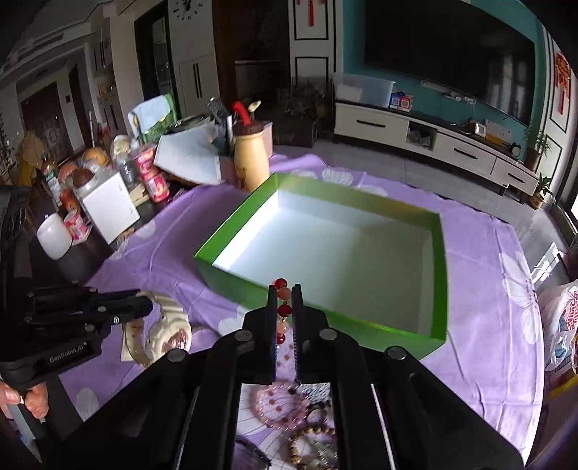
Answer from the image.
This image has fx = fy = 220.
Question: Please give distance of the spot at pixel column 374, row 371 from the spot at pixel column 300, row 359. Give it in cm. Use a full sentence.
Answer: From the spot at pixel column 374, row 371 to the spot at pixel column 300, row 359 it is 2.8 centimeters.

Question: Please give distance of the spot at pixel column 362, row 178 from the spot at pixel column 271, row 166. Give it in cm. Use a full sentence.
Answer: From the spot at pixel column 362, row 178 to the spot at pixel column 271, row 166 it is 22.3 centimeters.

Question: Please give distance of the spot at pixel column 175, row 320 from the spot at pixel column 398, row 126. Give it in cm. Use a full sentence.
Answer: From the spot at pixel column 175, row 320 to the spot at pixel column 398, row 126 it is 184.6 centimeters.

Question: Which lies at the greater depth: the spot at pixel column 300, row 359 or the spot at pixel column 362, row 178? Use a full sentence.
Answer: Ranking the spot at pixel column 300, row 359 and the spot at pixel column 362, row 178 by depth, the farther comes out as the spot at pixel column 362, row 178.

